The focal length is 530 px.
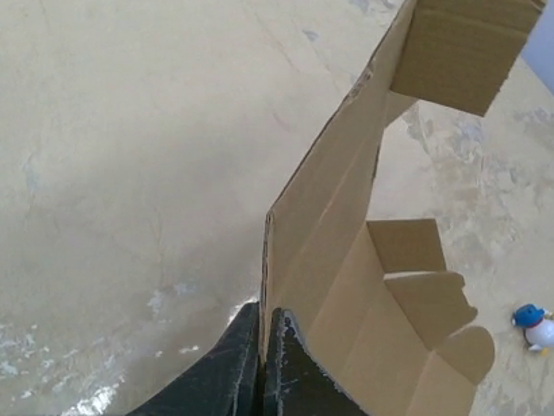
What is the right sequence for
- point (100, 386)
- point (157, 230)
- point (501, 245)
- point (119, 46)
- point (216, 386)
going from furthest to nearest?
point (501, 245)
point (119, 46)
point (157, 230)
point (100, 386)
point (216, 386)

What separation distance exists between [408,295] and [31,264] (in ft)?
0.806

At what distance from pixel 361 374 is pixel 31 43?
1.166 feet

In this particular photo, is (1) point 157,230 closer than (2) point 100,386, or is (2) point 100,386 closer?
(2) point 100,386

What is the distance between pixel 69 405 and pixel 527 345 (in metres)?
0.402

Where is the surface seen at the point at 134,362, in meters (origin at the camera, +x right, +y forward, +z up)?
(-0.092, 0.341, -0.100)

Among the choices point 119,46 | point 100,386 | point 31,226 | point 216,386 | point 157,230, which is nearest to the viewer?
point 216,386

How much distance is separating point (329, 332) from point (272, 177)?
204 mm

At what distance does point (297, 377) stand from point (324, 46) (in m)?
0.527

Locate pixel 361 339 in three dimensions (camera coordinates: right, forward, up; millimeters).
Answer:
(51, 311, -79)

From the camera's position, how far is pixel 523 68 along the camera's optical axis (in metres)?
0.733

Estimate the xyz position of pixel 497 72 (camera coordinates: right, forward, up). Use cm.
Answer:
(7.7, 18.2, 4.7)

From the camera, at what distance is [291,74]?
53.1 centimetres

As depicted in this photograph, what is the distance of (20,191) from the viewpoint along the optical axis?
36.6cm

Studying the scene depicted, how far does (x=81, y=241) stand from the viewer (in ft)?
1.199

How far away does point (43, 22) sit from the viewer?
44.2 cm

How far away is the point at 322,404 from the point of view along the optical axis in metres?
0.079

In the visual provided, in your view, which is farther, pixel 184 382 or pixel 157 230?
pixel 157 230

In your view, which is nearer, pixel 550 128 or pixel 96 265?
pixel 96 265

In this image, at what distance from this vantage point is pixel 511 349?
474 mm

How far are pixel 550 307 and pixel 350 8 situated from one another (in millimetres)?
402

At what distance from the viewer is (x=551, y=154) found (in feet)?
2.155

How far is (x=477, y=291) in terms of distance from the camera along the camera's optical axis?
0.492 m
